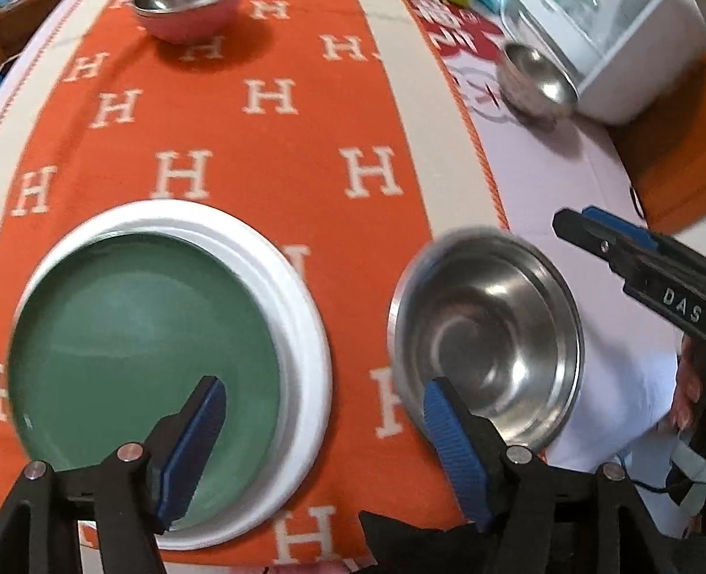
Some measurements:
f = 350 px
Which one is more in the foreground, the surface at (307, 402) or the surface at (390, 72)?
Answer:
surface at (307, 402)
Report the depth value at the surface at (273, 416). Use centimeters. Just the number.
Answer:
17.7
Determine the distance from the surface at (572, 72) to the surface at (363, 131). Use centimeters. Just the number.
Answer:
31.3
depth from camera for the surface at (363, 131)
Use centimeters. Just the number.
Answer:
28.4
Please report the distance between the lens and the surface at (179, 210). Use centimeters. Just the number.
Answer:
21.1
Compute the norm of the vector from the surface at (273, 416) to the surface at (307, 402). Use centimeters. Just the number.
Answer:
2.4
